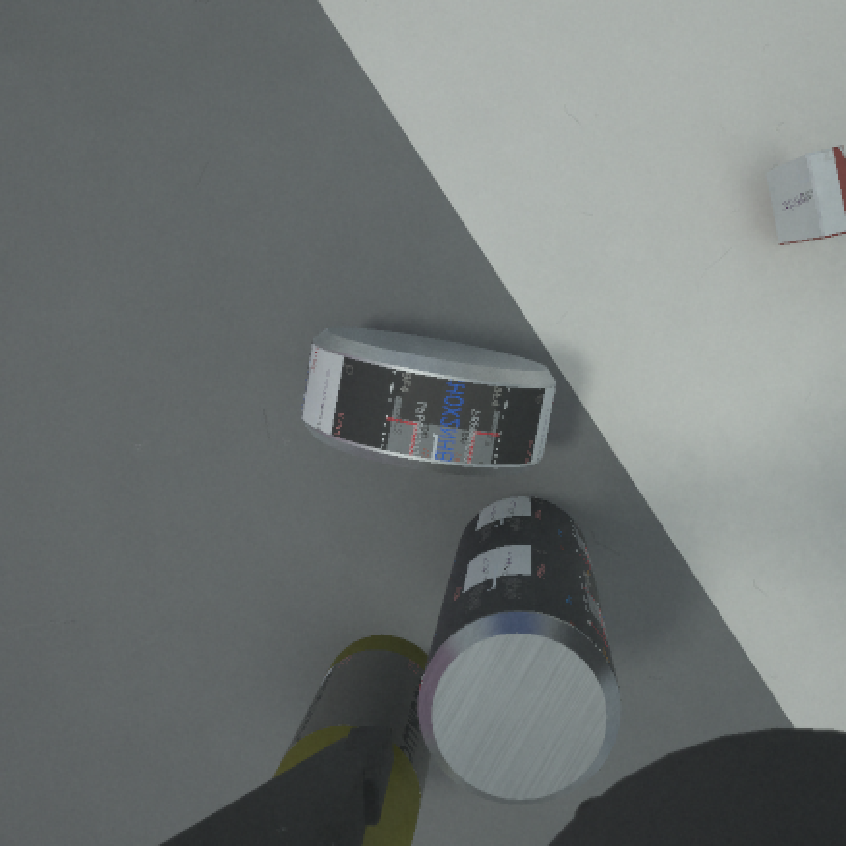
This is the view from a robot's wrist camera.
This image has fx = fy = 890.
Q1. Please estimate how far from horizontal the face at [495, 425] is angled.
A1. 36°

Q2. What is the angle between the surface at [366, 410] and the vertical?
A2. 69°

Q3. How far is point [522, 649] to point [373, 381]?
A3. 9.3 centimetres

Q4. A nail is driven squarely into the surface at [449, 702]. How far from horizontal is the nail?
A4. 90°

